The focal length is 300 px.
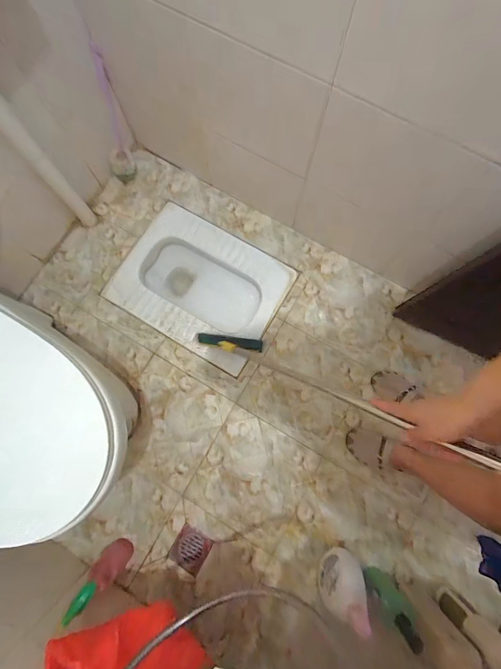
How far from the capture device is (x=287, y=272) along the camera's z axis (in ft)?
3.305

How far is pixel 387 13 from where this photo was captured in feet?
1.413

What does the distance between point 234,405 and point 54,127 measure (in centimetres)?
96.8

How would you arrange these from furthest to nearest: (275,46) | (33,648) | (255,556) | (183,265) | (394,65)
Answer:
(183,265)
(255,556)
(33,648)
(275,46)
(394,65)

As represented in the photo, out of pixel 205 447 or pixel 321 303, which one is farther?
pixel 321 303

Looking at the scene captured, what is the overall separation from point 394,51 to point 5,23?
841mm

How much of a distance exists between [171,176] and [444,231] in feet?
2.905

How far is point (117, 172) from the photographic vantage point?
1.063 metres

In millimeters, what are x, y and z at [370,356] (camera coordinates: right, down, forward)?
(378, 68, 942)

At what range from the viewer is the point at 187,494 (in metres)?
0.862

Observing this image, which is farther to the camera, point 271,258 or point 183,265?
point 183,265

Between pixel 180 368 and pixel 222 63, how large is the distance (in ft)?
2.492

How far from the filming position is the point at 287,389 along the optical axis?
918mm

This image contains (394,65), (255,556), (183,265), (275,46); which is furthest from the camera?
(183,265)

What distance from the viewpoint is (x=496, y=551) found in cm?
51.3

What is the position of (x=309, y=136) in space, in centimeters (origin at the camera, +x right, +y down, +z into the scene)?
(13.8, -46.3, 69.6)

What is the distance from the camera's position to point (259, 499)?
86.4 centimetres

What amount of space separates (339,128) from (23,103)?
2.684 ft

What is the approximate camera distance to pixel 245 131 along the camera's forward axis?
2.527 ft

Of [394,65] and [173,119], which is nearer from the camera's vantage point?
[394,65]

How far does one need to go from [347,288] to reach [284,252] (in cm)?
24.3

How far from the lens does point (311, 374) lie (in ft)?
3.079

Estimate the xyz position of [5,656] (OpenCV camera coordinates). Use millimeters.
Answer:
(-462, 607, 562)
